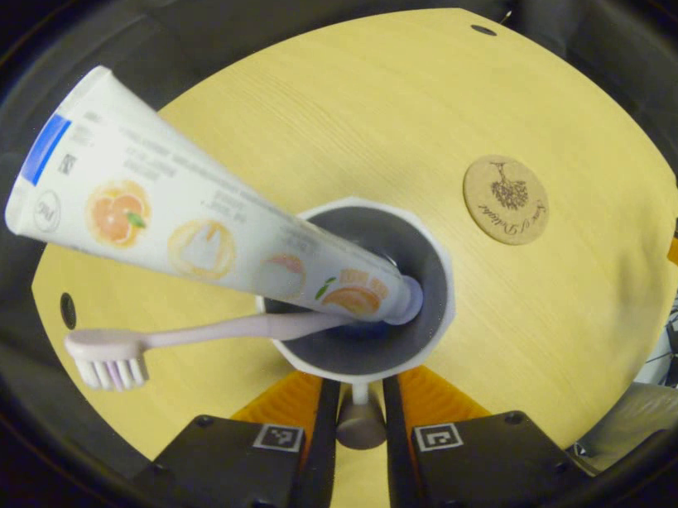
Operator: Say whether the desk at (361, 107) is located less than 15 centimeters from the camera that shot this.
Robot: no
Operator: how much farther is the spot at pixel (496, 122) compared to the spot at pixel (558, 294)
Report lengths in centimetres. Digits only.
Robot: 3
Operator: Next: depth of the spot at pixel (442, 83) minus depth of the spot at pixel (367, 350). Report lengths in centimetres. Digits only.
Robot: 8
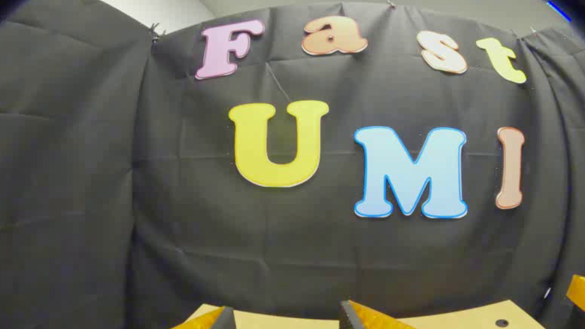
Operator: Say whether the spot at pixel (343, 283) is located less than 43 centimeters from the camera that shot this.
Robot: no
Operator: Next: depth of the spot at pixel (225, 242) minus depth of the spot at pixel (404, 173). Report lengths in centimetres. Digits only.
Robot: 10
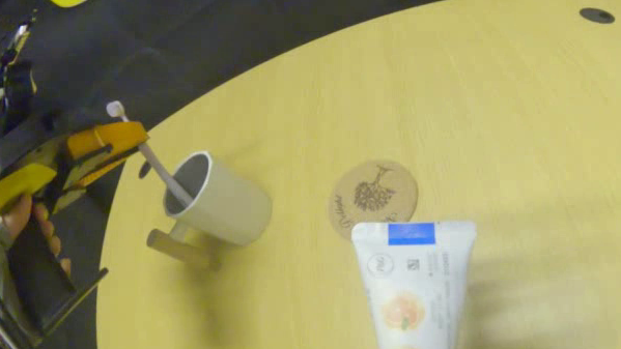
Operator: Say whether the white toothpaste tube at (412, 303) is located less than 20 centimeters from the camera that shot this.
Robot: yes
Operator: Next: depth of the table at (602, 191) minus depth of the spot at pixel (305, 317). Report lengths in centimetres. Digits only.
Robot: -10
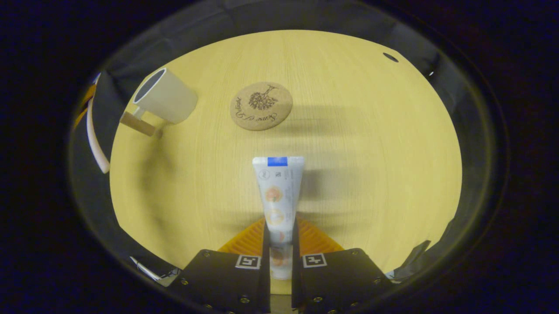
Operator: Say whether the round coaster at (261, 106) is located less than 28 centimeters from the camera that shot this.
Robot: yes
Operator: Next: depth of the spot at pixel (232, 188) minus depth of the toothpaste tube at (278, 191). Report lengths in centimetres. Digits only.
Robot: 7
